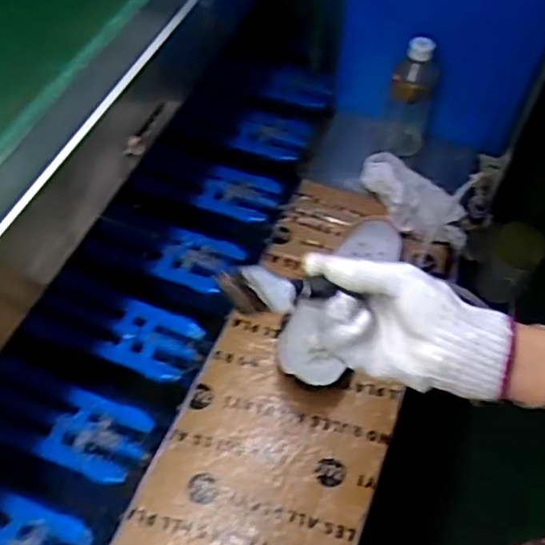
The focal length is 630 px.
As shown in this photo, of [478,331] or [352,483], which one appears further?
[352,483]

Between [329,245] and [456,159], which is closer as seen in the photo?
[329,245]

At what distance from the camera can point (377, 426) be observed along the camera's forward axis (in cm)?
70.7

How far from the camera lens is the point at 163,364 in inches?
30.61

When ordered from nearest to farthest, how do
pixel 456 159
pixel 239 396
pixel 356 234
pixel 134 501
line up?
pixel 134 501 → pixel 239 396 → pixel 356 234 → pixel 456 159

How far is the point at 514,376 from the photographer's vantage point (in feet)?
1.452

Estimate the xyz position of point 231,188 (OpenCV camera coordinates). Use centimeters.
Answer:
(-5.9, -12.0, 91.1)

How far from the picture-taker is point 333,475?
2.208 ft

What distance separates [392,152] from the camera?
89.9 cm

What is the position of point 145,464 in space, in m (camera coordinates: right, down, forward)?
(-0.144, 0.217, 0.711)

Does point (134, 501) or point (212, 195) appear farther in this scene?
point (212, 195)

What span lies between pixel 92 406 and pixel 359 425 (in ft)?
1.034

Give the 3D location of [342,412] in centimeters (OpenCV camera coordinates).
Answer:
(8.0, 16.0, 71.0)

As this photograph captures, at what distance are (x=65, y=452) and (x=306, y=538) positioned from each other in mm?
290

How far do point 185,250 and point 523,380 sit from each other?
0.523 meters

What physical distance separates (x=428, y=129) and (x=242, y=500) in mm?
556

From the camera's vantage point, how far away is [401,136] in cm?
89.4

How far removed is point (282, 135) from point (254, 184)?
0.096 metres

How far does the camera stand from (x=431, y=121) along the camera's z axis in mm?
875

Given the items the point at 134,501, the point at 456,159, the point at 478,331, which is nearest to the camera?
the point at 478,331

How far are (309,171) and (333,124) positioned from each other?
81 mm

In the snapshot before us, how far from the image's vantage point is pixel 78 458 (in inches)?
28.03

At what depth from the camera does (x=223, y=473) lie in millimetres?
672
